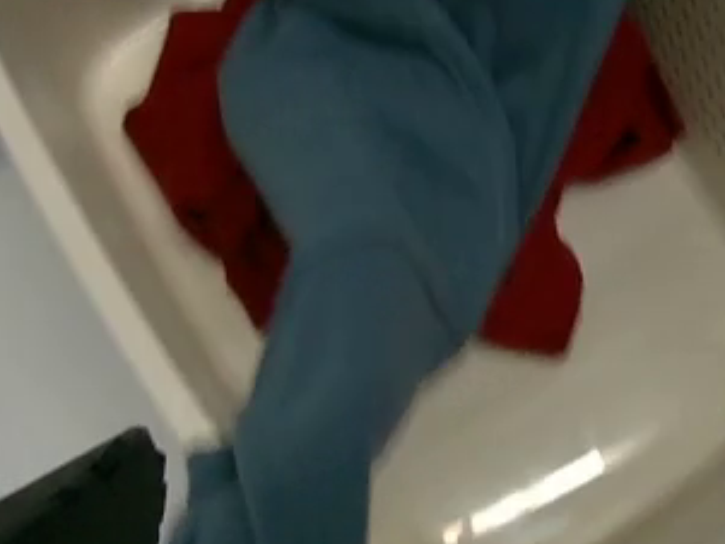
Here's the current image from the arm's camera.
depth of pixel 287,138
36.1 cm

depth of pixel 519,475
43.3 cm

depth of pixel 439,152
36.3 cm

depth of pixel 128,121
44.1 cm

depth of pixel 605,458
43.4 cm

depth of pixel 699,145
45.8 cm

